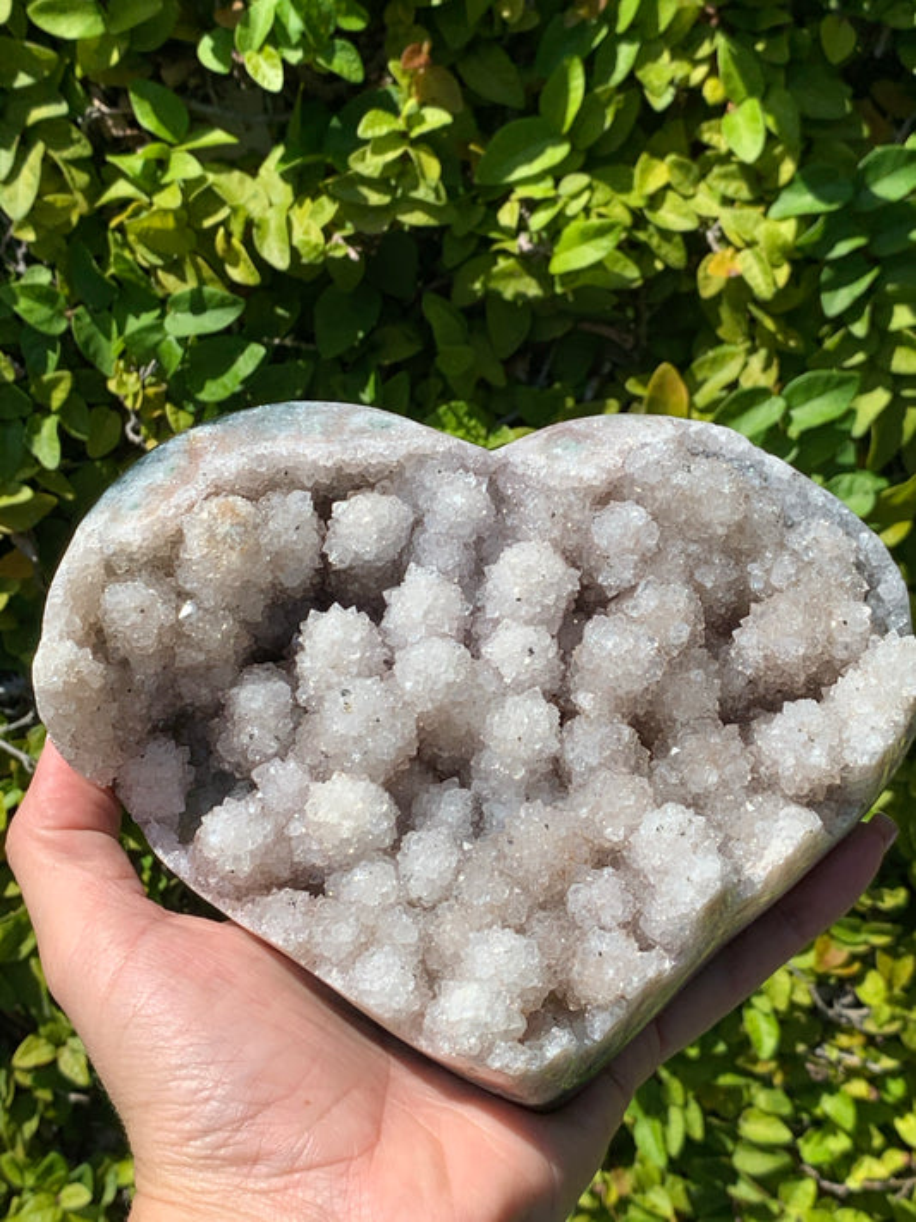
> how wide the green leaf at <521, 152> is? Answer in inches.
0.6in
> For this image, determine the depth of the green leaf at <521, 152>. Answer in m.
0.419m
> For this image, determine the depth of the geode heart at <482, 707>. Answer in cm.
36.5cm
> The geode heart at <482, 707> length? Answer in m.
0.183m
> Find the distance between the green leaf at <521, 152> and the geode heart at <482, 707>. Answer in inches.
5.6in
